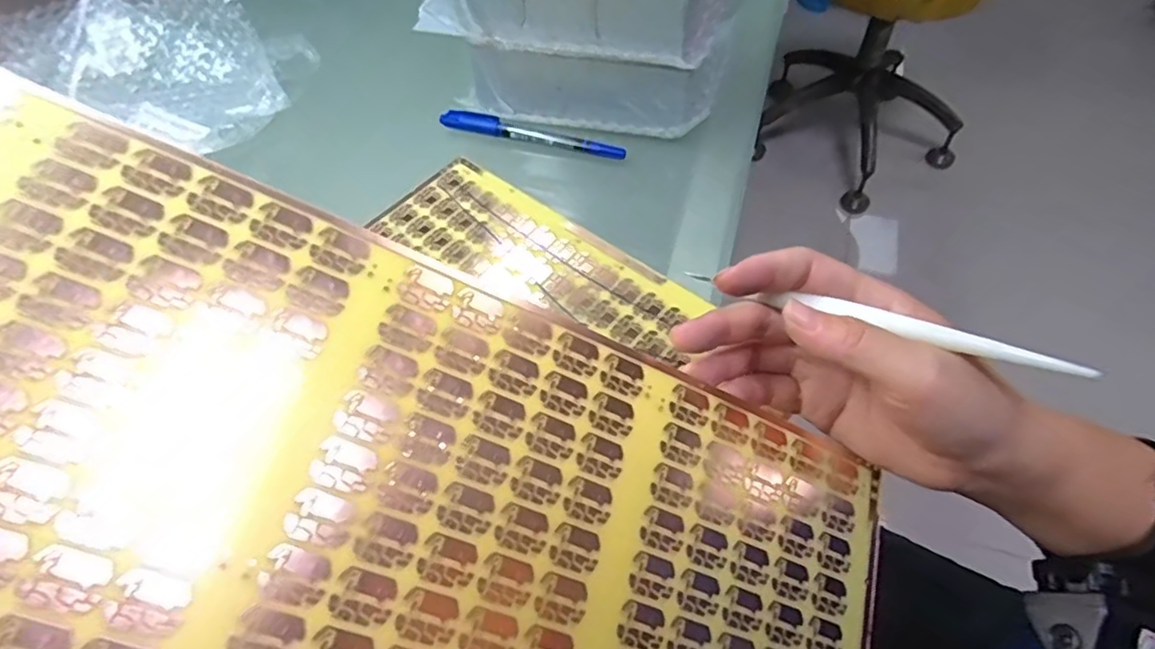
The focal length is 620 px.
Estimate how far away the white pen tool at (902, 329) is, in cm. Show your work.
Edges: (769, 295), (1102, 376)
Physical span across the view ≈ 13.6 cm
Span in pixels = √((1102 - 769)² + (376 - 295)²) = 343 px
Depth = focal length × physical span / span in pixels = 620 × 13.6 / 343 = 24.6 cm
